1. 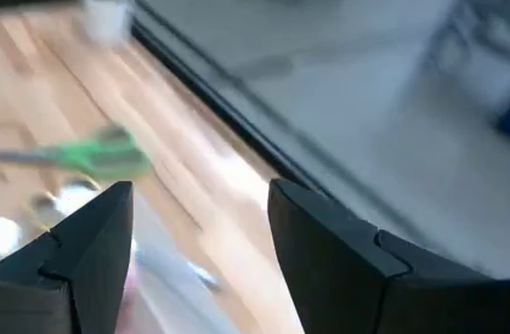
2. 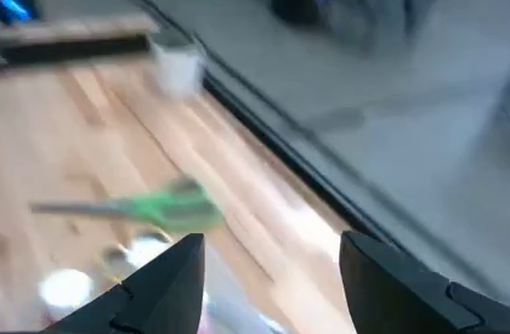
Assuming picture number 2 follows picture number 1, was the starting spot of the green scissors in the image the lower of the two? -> No.
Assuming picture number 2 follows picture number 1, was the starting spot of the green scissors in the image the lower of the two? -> No.
